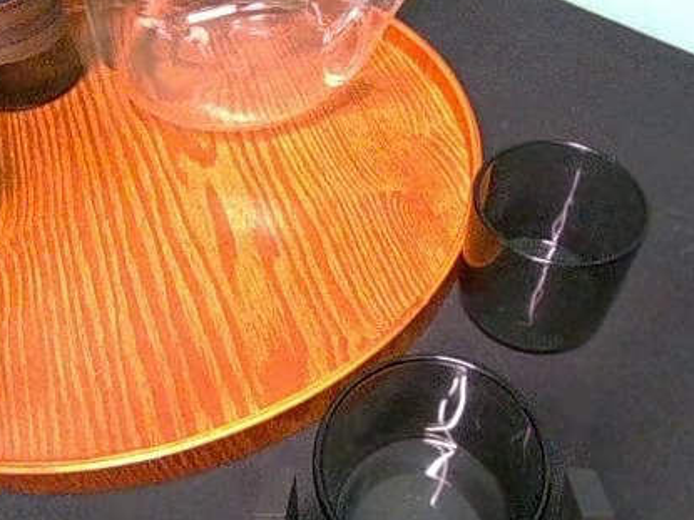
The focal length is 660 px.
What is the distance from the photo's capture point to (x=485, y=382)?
206 mm

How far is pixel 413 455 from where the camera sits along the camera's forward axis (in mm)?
234

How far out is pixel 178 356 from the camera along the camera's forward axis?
26.6cm

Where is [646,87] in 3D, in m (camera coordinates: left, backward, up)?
(-0.171, -0.367, 0.099)

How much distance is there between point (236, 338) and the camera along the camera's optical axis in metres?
0.27

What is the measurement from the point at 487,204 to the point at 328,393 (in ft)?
0.34

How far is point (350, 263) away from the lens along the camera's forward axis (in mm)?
292

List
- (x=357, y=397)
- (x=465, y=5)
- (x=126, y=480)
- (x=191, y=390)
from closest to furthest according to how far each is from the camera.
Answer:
(x=357, y=397) → (x=126, y=480) → (x=191, y=390) → (x=465, y=5)

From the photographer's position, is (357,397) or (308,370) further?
(308,370)

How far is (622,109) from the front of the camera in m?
0.36

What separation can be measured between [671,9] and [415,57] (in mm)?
164

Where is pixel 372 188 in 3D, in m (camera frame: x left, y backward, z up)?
(-0.013, -0.321, 0.035)

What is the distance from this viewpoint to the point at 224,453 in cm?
23.3

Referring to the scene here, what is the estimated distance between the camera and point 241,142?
1.140 feet

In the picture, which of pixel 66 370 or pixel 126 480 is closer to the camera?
pixel 126 480

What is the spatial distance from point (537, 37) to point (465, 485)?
290 mm

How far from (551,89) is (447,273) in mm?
162

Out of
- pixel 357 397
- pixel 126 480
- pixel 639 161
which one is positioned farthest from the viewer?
pixel 639 161

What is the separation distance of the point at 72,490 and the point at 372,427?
0.10 metres

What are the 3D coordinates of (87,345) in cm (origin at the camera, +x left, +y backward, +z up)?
(10.3, -27.1, -3.4)

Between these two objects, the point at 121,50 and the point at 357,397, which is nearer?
the point at 357,397

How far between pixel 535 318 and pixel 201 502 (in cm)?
13.8

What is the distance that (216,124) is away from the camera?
1.102 feet
